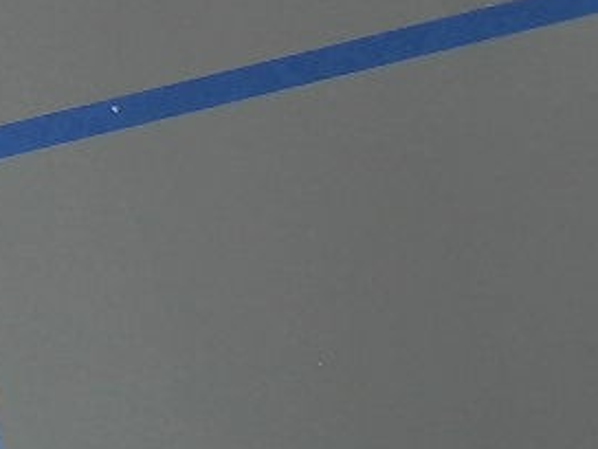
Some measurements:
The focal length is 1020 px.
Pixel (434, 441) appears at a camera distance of 334 millimeters.
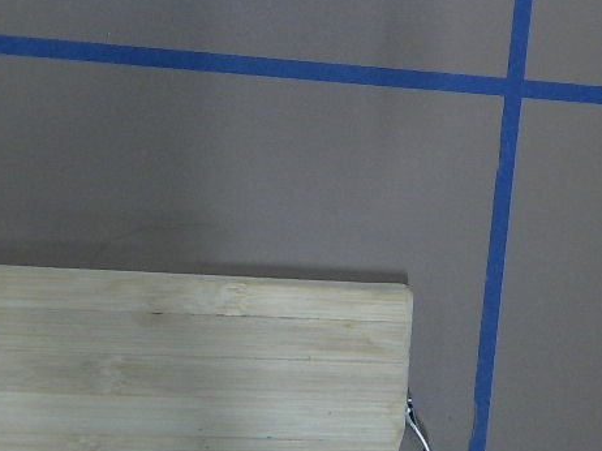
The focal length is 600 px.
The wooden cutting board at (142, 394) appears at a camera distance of 328 millimeters.
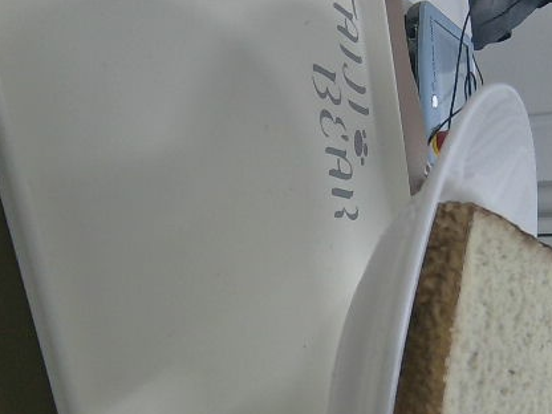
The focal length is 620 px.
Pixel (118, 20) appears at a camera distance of 191 millimeters.
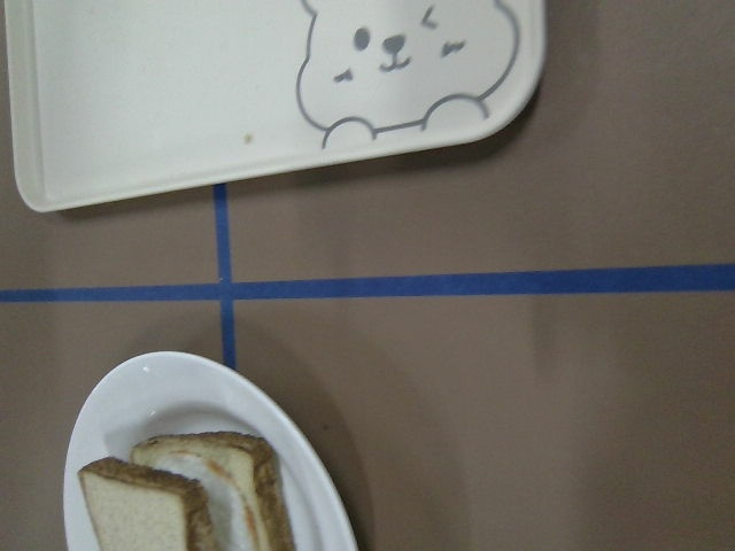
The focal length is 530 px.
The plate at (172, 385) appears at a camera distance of 303 millimeters.
